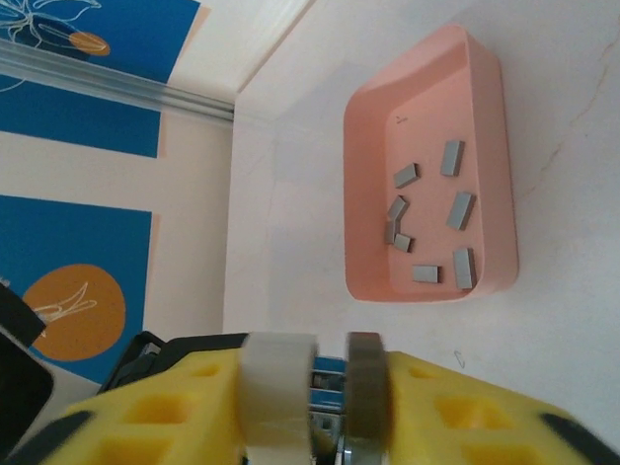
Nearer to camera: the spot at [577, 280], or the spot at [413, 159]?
the spot at [577, 280]
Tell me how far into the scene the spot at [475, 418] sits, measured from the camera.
around 7.0 cm
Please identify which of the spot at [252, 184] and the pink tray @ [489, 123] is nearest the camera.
the pink tray @ [489, 123]
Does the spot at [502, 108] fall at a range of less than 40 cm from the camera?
yes
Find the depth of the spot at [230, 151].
around 84.7 cm
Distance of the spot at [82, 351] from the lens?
around 64.8 cm
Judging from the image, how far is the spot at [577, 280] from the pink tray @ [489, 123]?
around 10.3 cm
